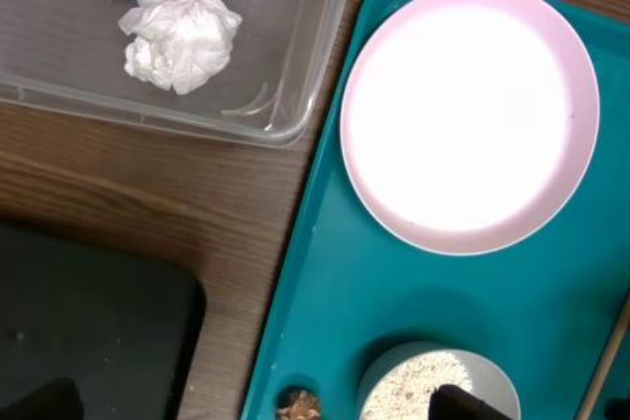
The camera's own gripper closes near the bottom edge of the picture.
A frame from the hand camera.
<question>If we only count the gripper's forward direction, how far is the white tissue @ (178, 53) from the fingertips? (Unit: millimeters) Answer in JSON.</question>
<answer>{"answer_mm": 231}</answer>
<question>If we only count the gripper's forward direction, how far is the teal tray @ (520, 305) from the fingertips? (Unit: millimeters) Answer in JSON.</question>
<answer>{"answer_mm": 228}</answer>
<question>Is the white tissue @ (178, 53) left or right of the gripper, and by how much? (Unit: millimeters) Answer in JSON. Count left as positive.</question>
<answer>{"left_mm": 49}</answer>
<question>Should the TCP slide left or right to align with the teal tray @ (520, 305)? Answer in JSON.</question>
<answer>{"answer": "right"}</answer>
